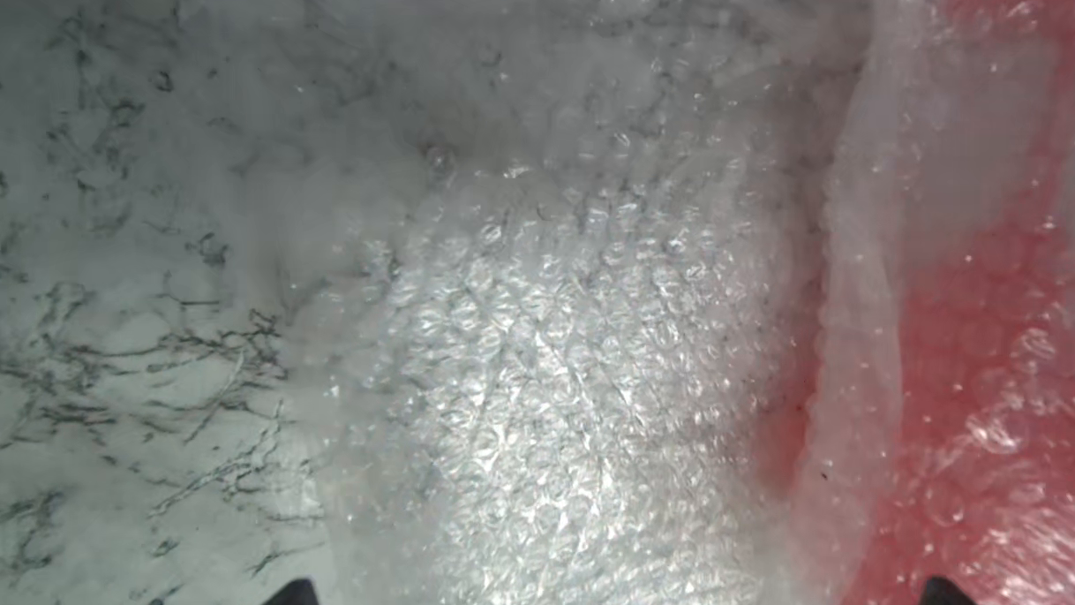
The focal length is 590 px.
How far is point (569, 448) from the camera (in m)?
0.18
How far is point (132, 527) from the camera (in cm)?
15.2
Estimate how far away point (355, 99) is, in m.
0.15
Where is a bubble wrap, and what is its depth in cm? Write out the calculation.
Position in the image: (547, 348)
Edges: (297, 343), (767, 409)
Size in pixels = sqrt((767 - 297)^2 + (409 - 343)^2) = 475 px
True size ≈ 14.7 cm
Distance = focal length * true size / size in pixels = 590 * 14.7 / 475 = 18.3 cm
